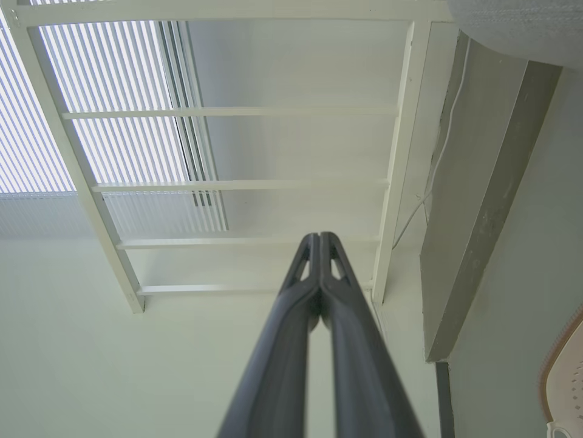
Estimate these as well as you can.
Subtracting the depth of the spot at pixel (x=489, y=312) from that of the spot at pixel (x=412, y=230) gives 0.31 m.
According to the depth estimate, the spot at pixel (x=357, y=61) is 0.78 m from the camera.
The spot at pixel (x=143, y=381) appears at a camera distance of 0.97 m.
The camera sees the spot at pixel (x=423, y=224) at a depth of 1.01 m.
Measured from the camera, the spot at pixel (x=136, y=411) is 0.95 m away.
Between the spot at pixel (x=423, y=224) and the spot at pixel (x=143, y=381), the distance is 1.07 m.
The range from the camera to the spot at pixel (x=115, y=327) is 1.02 m.
